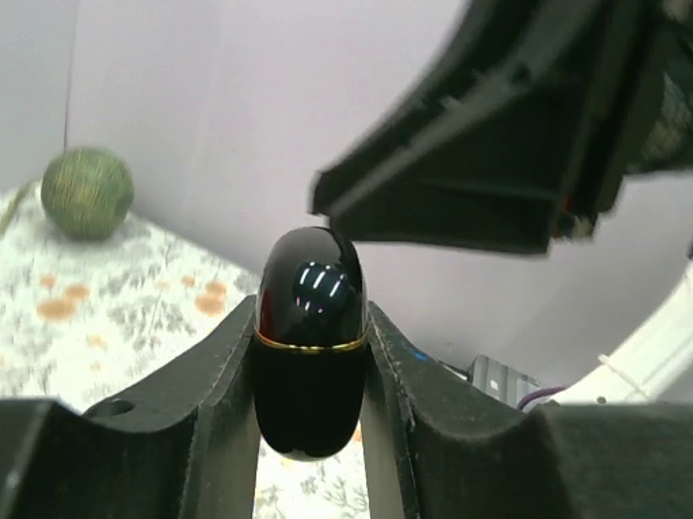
From where this photo was taken, how far away is pixel (216, 107)?
A) 0.199 meters
B) 0.753 meters
C) 1.465 meters
D) 0.387 meters
=> B
Is pixel (379, 106) set back farther from the camera than pixel (307, 316)?
A) No
B) Yes
=> B
As seen in the photo, which lies farther from the camera: pixel (593, 37) or pixel (235, 396)?
A) pixel (593, 37)
B) pixel (235, 396)
=> A
From where this photo was taken, how far away is pixel (578, 160)?
A) 0.186 meters
B) 0.402 meters
=> A
